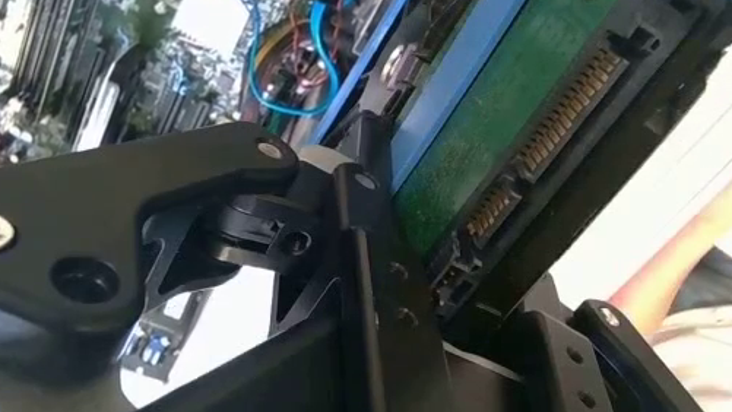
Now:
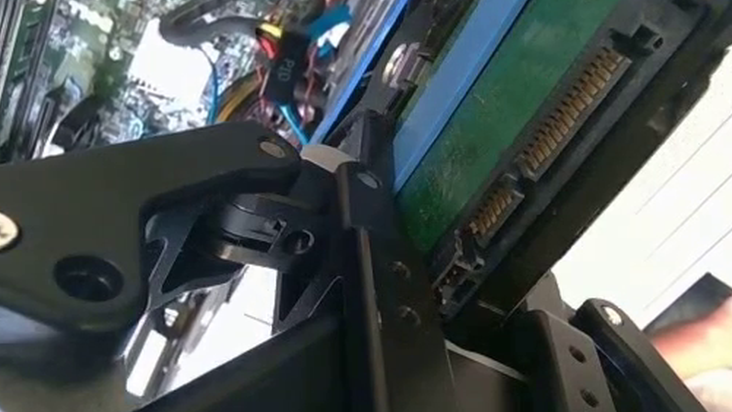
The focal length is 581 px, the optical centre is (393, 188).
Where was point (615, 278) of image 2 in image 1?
[607, 224]
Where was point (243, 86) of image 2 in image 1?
[275, 33]
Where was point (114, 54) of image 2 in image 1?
[159, 8]
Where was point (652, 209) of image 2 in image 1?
hidden
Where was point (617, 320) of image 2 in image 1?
on the gripper
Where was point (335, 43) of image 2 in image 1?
out of view
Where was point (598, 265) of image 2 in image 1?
hidden
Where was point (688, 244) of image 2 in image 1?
[673, 192]
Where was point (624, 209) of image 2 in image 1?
hidden
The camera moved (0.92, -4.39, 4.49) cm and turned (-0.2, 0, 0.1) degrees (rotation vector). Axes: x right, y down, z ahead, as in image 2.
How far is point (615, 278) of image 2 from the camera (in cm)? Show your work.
In image 1: (607, 224)
Lens distortion: small
With the camera's turn undone = (607, 224) rotated by (0.2, 0, -0.1) degrees = (607, 222)
Parallax in y = 222 - 278 = -56 px
Pixels from centre = 222 - 188 = 34 px
Depth = (focal length * move down - pixels from centre * move ahead) / parallax = (581 * (-4.39) - 34 * 4.49) / (-56) = (-2550.59 - 152.66) / (-56) = -2703.25 / (-56) = 48.3 cm
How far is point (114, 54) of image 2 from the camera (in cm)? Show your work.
In image 1: (159, 8)
Lens distortion: small
With the camera's turn undone = (159, 8) rotated by (0.2, 0, -0.1) degrees = (158, 6)
Parallax in y = 6 - 54 = -48 px
Pixels from centre = 6 - 188 = -182 px
Depth = (focal length * move down - pixels from centre * move ahead) / parallax = (581 * (-4.39) - (-182) * 4.49) / (-48) = (-2550.59 - (-817.18)) / (-48) = -1733.41 / (-48) = 36.1 cm
